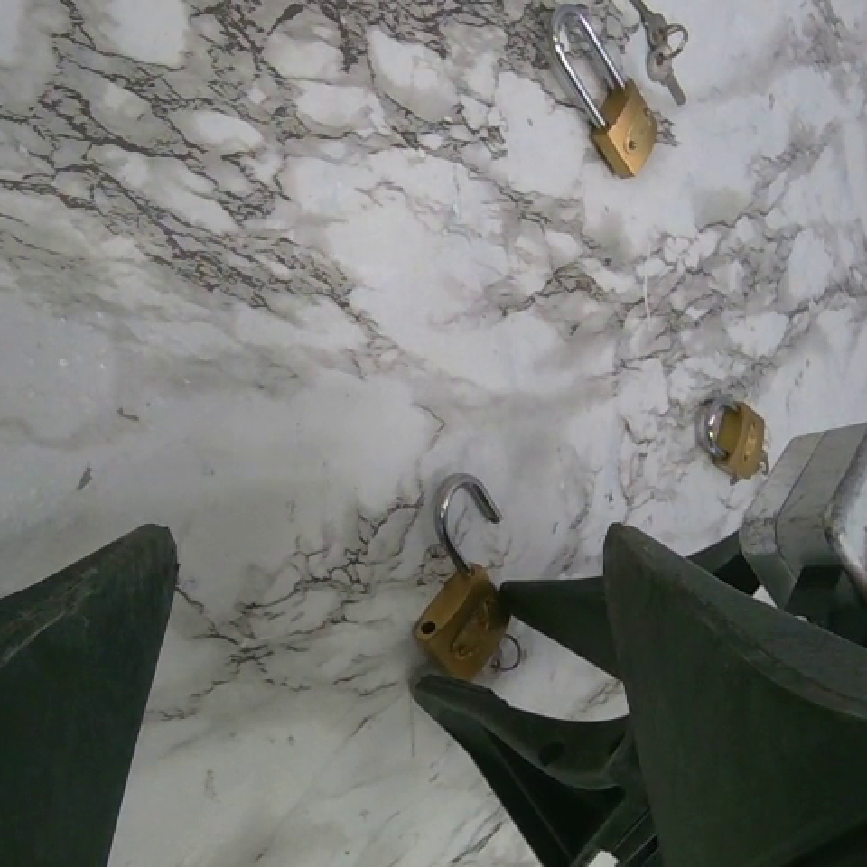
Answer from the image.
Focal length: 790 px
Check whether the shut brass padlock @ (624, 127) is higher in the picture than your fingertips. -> Yep.
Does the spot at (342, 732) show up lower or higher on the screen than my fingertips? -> Lower.
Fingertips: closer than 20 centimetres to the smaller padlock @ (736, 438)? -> Nope.
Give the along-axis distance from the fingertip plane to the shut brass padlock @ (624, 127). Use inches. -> Roughly 8.7 inches.
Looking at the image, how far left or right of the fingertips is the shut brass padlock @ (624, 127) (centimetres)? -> Right 9.1 centimetres.
